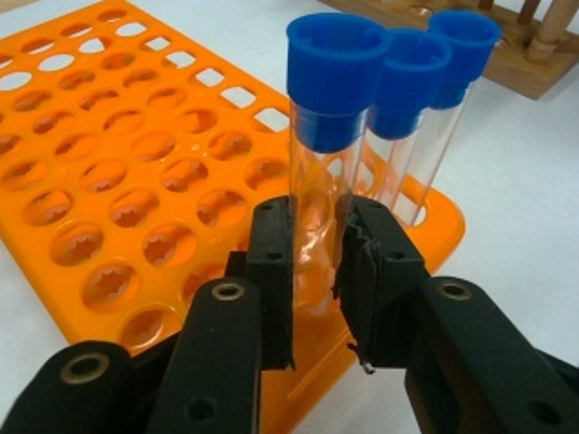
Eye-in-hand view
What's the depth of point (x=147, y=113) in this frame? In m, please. 0.172
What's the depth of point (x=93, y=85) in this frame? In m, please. 0.184
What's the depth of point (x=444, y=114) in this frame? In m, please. 0.106
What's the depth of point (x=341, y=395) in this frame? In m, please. 0.148
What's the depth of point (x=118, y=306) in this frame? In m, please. 0.118
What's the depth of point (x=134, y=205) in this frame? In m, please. 0.144
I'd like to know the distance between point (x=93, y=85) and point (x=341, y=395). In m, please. 0.176
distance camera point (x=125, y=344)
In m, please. 0.112
